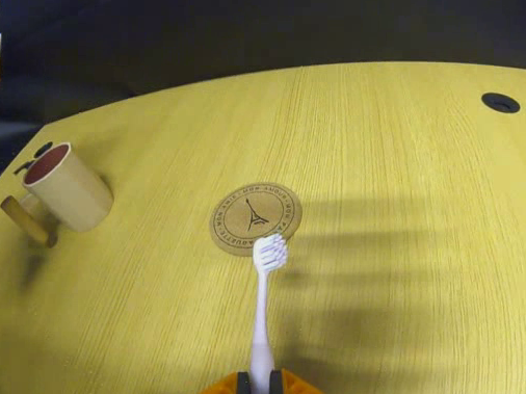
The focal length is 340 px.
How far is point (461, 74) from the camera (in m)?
0.392
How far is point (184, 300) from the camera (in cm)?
30.0
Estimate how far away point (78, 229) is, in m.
0.402
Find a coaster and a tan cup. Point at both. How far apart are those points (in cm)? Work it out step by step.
Coaster: pixel (256, 211), depth: about 34.3 cm
Tan cup: pixel (61, 183), depth: about 33.9 cm
Gap across the image: about 22.4 cm
Depth gap = 34.3 - 33.9 = 0.4 cm
Straight-line distance = sqrt(gap across the image^2 + depth gap^2) = sqrt(22.4^2 + 0.4^2) = 22.4 cm
